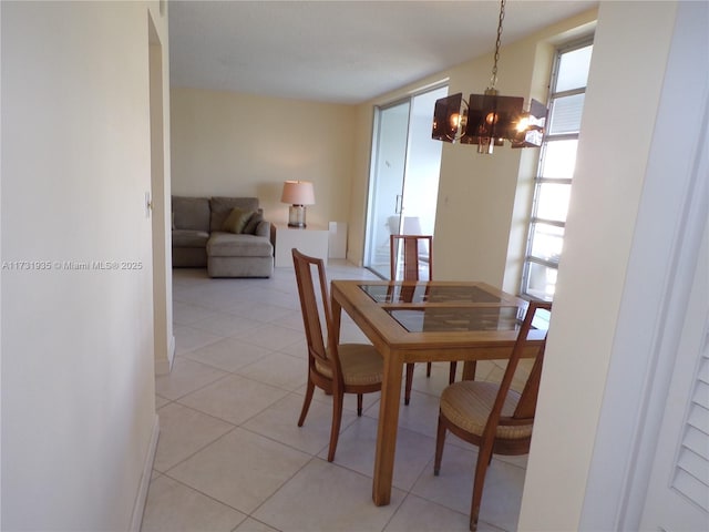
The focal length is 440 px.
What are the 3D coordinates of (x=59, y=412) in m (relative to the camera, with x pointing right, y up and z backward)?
(-0.57, -0.28, -0.85)

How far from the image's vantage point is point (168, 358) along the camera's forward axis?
2.92 metres

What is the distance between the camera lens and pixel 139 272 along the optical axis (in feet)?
5.56

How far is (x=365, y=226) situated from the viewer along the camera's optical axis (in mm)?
6500

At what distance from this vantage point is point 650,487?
81 centimetres

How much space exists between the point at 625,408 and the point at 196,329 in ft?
11.3

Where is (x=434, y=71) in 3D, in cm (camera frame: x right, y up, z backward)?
(81, 196, -447)

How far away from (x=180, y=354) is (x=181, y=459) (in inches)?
50.1

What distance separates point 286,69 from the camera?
4.67m

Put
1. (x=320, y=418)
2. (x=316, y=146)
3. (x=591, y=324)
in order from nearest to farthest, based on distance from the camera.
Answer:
(x=591, y=324)
(x=320, y=418)
(x=316, y=146)

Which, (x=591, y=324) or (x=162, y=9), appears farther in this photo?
(x=162, y=9)

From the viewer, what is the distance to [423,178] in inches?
222

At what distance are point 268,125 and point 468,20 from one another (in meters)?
4.23

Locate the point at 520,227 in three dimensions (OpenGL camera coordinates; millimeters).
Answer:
(1304, 301, -3490)

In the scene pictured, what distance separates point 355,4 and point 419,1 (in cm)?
41

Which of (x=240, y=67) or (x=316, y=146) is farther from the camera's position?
(x=316, y=146)

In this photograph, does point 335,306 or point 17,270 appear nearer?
point 17,270

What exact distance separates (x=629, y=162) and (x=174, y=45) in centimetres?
433

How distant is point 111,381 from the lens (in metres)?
1.25

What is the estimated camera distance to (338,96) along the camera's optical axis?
20.3 ft

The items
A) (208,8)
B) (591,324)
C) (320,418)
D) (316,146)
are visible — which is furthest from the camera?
(316,146)

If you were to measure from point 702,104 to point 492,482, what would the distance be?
6.01 ft

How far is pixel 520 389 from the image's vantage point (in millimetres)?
2955
